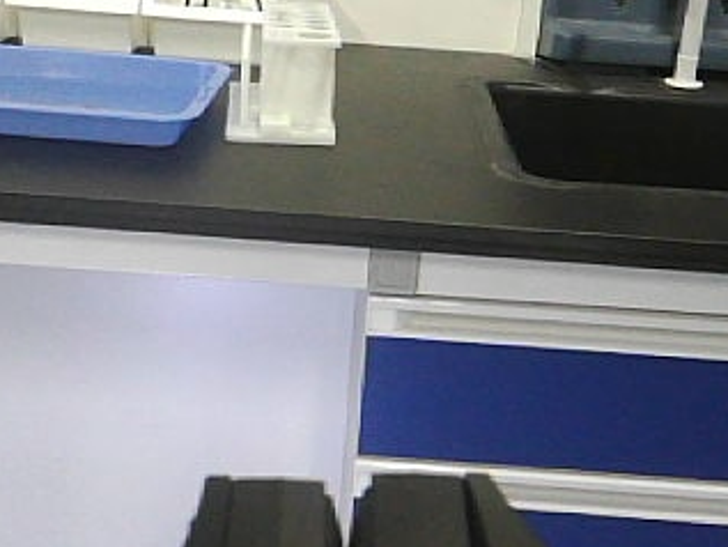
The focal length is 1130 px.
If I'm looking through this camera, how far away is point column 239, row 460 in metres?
1.37 m
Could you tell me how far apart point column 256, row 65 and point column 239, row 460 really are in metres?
0.47 m
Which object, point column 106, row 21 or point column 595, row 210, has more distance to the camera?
point column 106, row 21
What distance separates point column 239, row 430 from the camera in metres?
1.35 m
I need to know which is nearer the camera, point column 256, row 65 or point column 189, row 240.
point column 189, row 240
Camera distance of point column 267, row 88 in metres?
1.04 m
